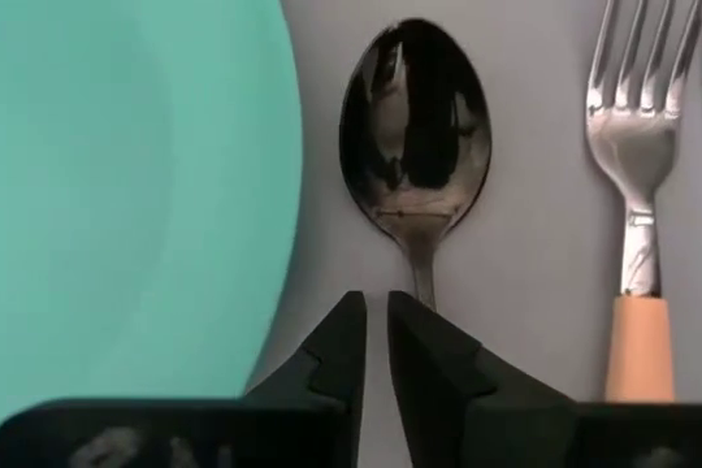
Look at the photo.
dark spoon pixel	(416, 130)
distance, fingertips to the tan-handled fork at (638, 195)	2.7 inches
